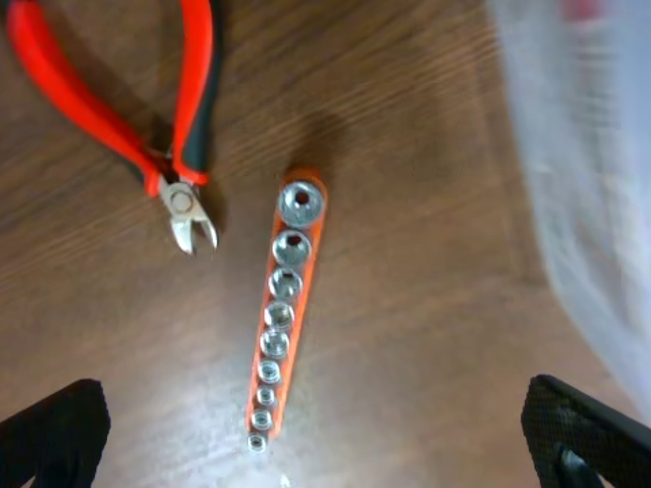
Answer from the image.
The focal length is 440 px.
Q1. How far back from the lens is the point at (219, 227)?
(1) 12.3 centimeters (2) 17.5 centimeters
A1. (2)

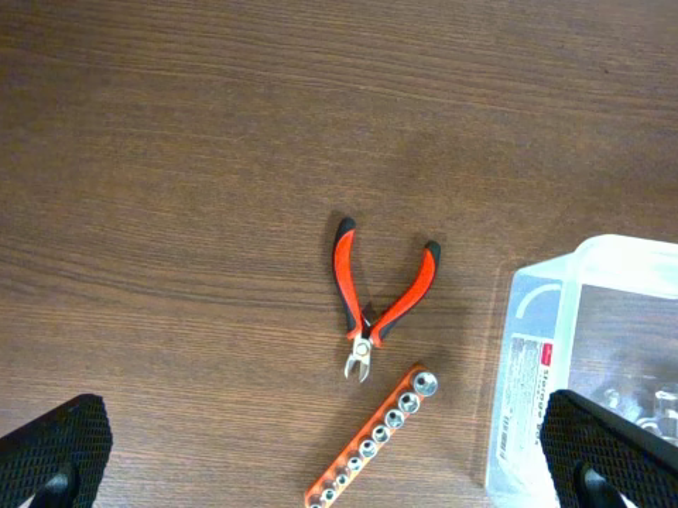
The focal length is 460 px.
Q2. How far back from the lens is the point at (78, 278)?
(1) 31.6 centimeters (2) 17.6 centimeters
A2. (1)

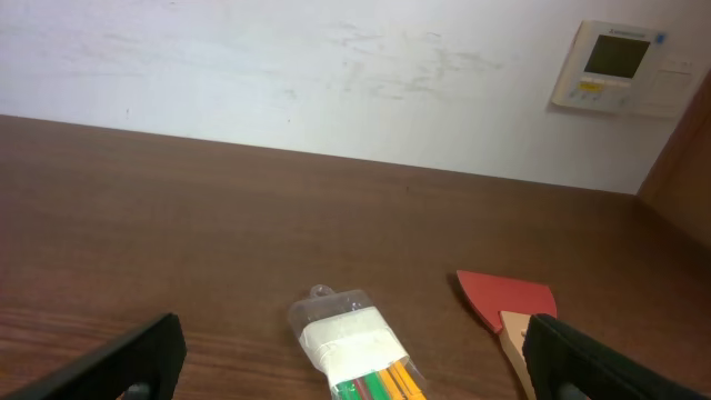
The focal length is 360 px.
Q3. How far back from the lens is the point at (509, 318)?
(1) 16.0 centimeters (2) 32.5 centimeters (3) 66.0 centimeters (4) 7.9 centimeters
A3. (2)

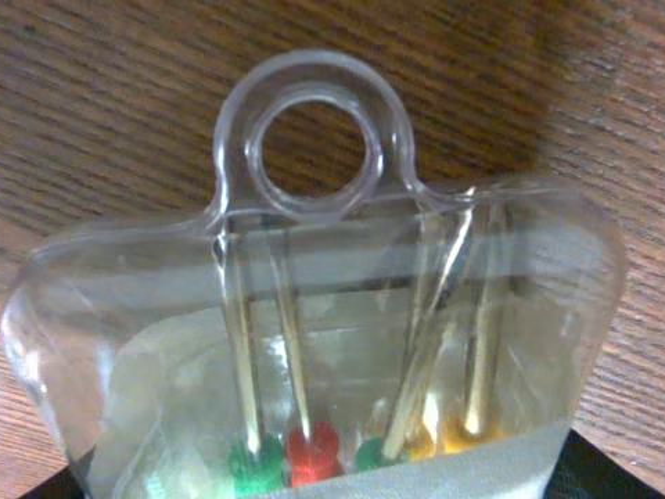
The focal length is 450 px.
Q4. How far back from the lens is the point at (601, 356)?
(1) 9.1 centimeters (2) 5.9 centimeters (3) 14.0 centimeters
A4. (1)

